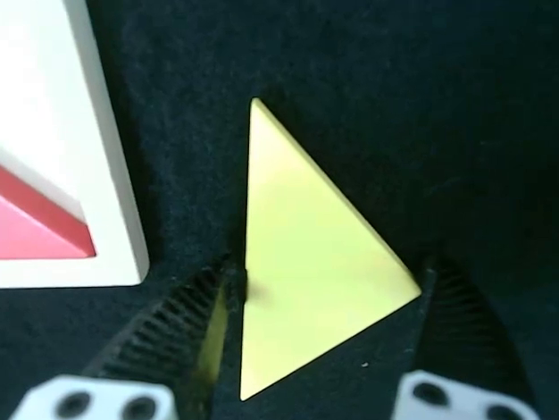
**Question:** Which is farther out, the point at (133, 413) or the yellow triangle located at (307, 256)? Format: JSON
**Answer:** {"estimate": "yellow triangle located at (307, 256)"}

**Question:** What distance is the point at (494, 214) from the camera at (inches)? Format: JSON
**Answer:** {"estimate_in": 4.3}

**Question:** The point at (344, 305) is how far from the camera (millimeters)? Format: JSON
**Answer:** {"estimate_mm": 117}

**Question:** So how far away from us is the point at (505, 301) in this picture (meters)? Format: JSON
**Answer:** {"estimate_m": 0.122}

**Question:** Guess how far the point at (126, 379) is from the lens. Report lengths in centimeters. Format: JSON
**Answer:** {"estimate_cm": 8.0}

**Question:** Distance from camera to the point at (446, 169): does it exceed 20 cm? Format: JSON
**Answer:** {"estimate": false}

